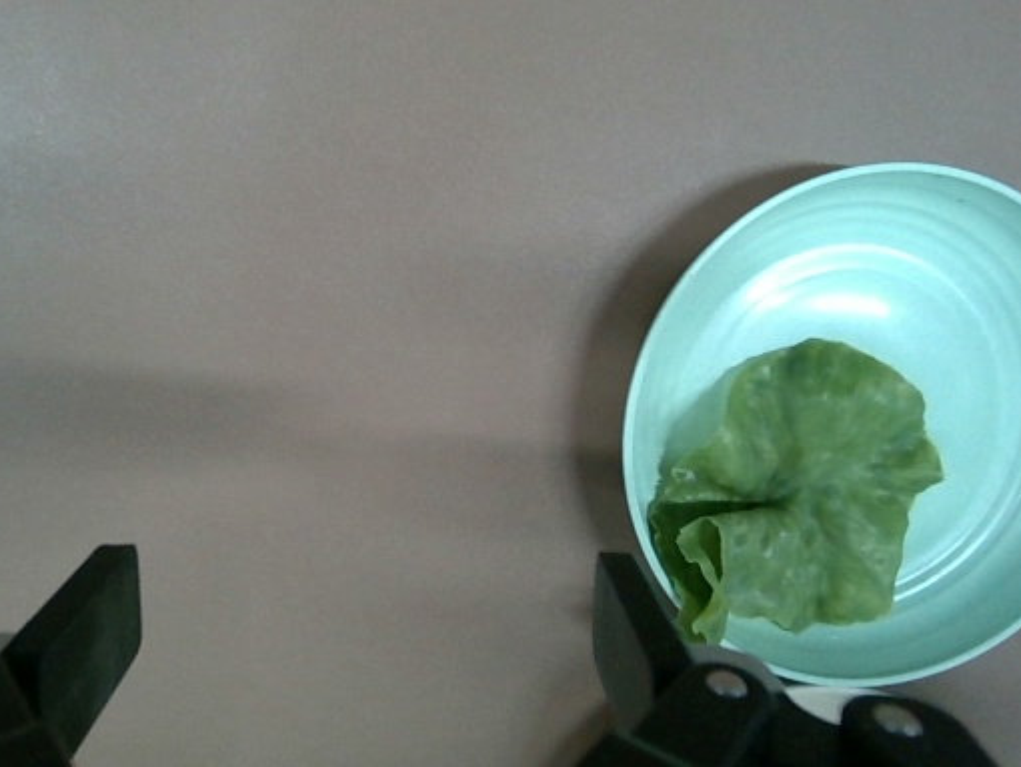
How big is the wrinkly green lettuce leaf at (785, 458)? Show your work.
True size ≈ 10.9 cm
Edge pixels: (757, 356), (830, 623)
Size in the image = √((830 - 757)² + (623 - 356)²) = 277 px
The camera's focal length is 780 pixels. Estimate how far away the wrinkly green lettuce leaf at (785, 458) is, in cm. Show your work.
Depth = focal length · true size / size in the image = 780 · 10.9 / 277 = 30.7 cm
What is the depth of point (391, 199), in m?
0.285
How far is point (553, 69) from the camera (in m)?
0.285
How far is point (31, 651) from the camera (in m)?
0.115
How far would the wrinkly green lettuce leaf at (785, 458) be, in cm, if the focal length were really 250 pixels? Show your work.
Depth = focal length · true size / size in the image = 250 · 10.9 / 277 = 9.8 cm
